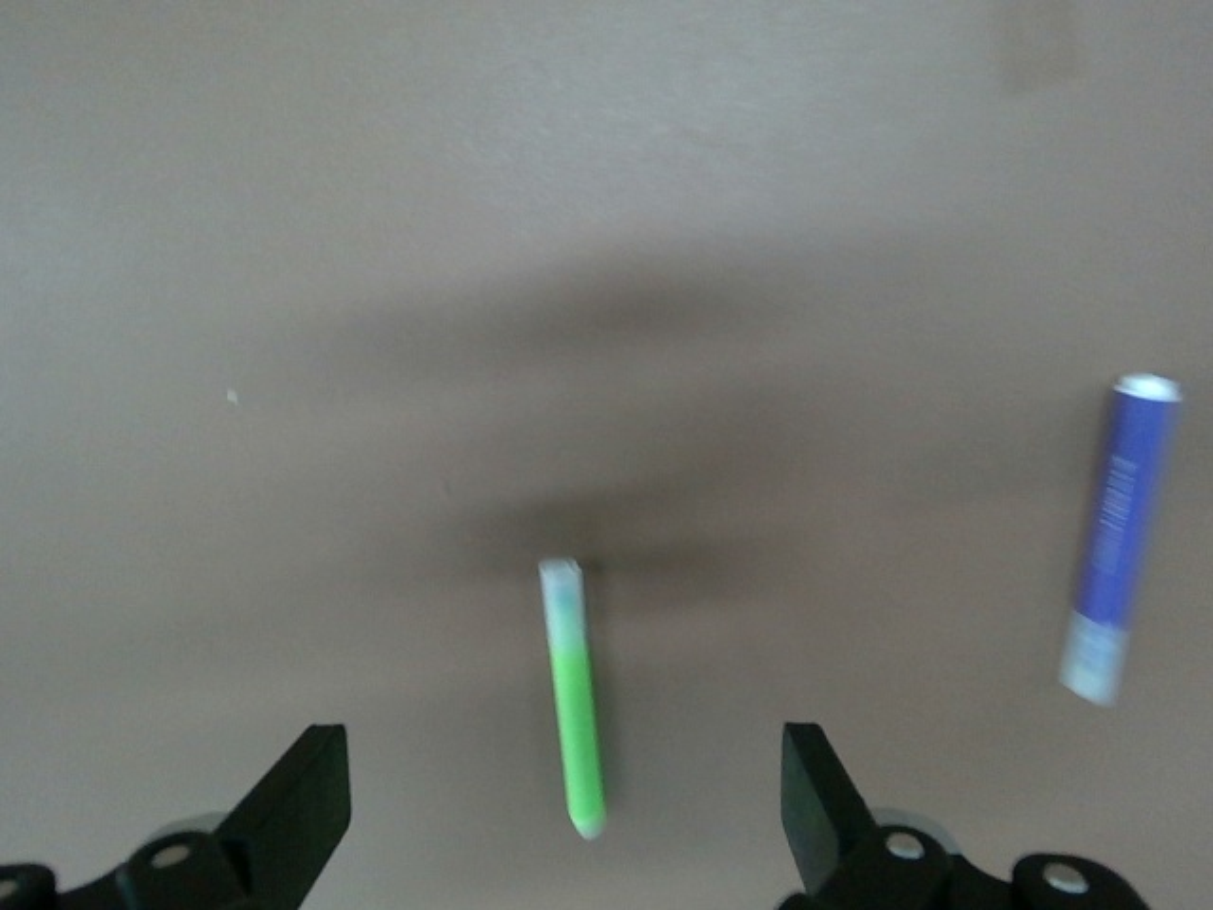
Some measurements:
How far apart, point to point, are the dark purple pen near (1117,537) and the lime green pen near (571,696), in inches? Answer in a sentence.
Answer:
The lime green pen near (571,696) lies at a distance from the dark purple pen near (1117,537) of about 8.7 inches.
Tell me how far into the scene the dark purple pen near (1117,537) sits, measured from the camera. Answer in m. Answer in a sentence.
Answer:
The camera sees the dark purple pen near (1117,537) at a depth of 0.274 metres.
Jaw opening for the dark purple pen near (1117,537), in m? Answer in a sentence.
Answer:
The physical width of the dark purple pen near (1117,537) comes out to 0.022 metres.
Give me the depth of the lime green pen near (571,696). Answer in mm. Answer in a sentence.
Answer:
The camera is separated from the lime green pen near (571,696) by 308 millimetres.
